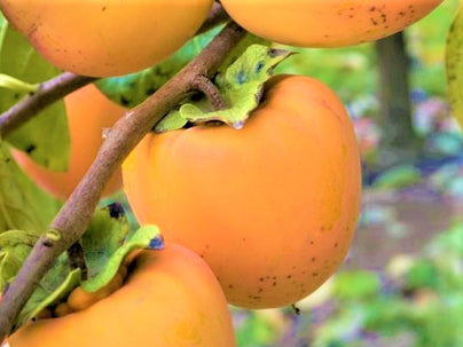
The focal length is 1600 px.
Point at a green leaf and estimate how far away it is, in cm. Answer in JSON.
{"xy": [62, 271], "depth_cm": 41.0}
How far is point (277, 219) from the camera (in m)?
0.426
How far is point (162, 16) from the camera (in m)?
0.418
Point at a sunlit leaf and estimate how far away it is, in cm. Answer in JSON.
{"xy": [46, 121], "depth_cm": 53.3}
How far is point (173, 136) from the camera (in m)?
0.423
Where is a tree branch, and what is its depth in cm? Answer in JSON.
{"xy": [61, 92], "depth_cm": 49.3}
